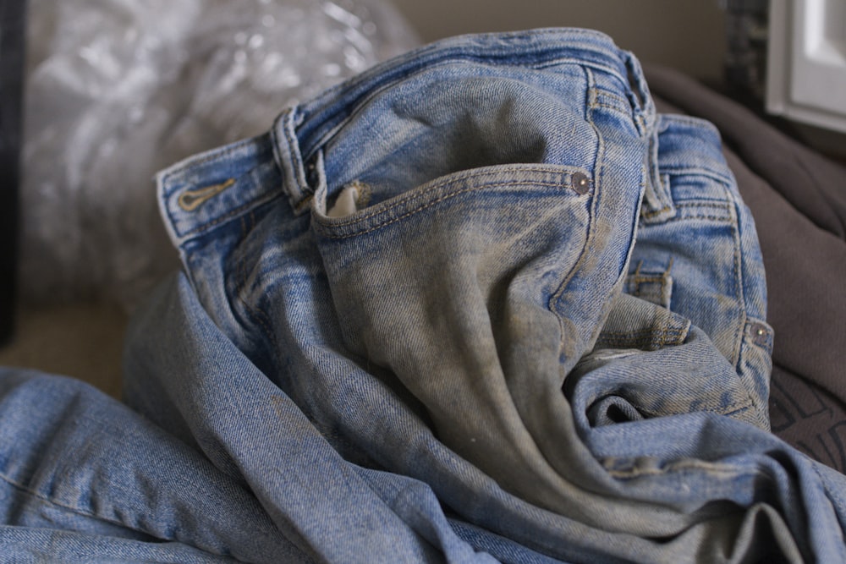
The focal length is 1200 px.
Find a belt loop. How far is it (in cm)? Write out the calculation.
Position in the image: (291, 160)
Opposite edges: (282, 112), (300, 213)
Apparent size = √((300 - 282)² + (213 - 112)²) = 103 px
Physical size ≈ 5.3 cm
Depth = focal length × physical size / apparent size = 1200 × 5.3 / 103 = 61.7 cm
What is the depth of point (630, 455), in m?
0.498
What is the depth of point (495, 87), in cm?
57.7
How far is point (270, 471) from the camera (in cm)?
52.3
